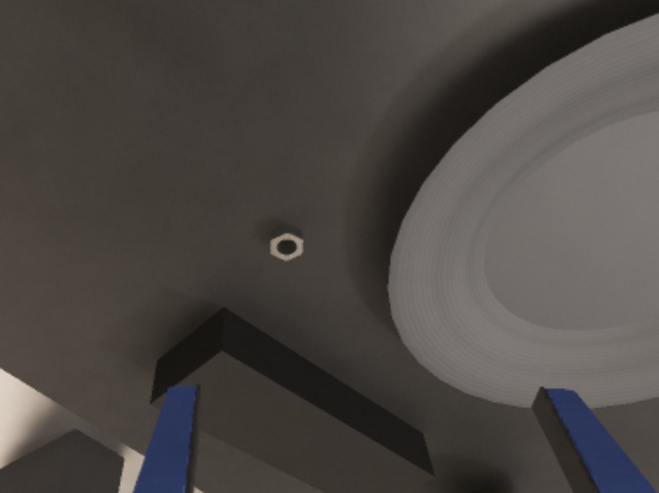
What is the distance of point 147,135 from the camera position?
7.74 inches

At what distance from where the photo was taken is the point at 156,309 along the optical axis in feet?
0.827

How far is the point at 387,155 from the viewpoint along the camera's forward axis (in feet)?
0.708

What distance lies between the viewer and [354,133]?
0.208 meters

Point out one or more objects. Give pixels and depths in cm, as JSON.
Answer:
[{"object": "plate", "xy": [649, 206], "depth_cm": 24.1}, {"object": "nut", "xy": [290, 248], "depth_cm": 23.5}, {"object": "block", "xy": [293, 413], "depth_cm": 26.9}]

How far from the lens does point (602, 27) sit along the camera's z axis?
196 millimetres

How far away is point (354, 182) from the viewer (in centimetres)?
22.1

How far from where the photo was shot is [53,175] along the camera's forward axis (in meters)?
0.201

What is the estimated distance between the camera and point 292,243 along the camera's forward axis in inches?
9.31
